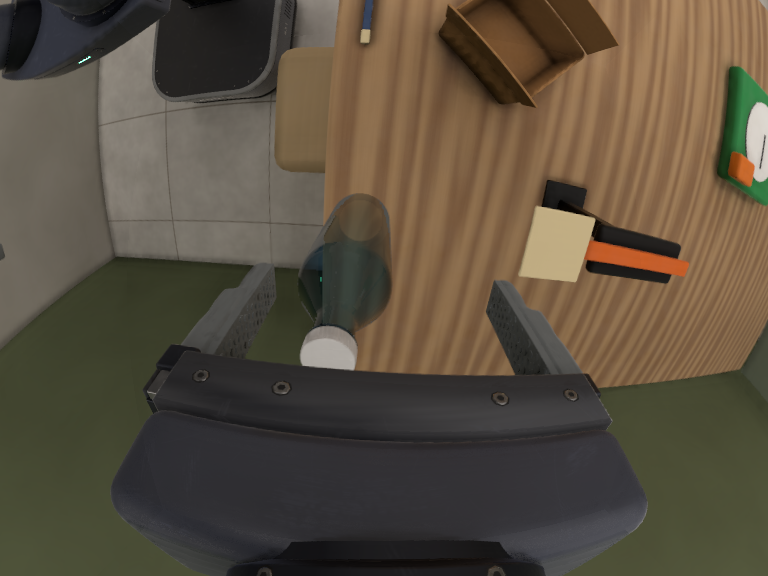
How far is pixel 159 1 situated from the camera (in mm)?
271

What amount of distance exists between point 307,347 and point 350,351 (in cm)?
3.1

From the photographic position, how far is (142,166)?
1.139m

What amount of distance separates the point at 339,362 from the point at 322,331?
0.026 metres

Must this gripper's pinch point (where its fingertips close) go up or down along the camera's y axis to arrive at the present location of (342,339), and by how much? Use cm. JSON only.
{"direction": "down", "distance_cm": 3.7}

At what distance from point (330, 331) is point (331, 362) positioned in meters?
0.023

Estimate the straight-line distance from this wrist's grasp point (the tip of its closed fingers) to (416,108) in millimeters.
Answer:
415

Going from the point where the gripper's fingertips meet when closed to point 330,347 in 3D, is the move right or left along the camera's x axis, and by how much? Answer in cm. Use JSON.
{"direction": "left", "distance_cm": 3.8}

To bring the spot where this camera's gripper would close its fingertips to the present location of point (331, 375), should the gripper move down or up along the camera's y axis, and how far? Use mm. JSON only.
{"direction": "down", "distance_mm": 20}

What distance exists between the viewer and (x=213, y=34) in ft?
2.357

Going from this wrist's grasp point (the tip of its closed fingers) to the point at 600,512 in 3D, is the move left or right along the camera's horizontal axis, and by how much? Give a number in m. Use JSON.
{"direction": "right", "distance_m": 0.041}

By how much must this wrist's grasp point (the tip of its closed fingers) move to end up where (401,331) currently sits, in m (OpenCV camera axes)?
(0.036, 0.088, 0.497)

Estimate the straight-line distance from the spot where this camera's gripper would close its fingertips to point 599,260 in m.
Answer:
0.283

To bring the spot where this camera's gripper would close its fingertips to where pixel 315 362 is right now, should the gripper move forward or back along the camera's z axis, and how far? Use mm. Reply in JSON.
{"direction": "forward", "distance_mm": 72}

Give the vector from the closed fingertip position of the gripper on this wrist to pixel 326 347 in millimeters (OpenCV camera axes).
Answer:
(-41, 42, 65)

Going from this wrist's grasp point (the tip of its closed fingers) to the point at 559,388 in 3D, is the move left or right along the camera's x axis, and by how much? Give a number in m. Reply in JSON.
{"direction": "right", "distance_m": 0.046}

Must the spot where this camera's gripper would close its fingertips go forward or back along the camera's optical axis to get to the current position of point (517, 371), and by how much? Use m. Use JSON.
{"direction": "back", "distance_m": 0.039}

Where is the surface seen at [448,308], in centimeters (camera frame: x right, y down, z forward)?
(12.7, 4.0, 63.4)

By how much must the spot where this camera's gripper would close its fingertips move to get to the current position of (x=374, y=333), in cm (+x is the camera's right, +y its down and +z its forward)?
(-1.9, 9.3, 49.9)

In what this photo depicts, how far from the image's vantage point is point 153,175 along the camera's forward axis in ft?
3.817
